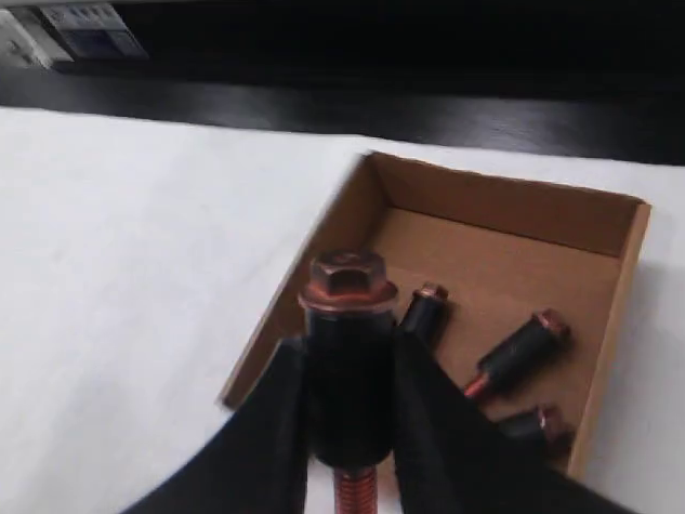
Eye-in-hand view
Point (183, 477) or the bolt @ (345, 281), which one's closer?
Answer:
Point (183, 477)
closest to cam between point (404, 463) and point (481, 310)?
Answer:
Point (404, 463)
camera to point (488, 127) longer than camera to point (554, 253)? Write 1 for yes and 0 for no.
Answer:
1
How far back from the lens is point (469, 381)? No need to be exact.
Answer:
293 mm
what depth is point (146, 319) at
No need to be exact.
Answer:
390 mm
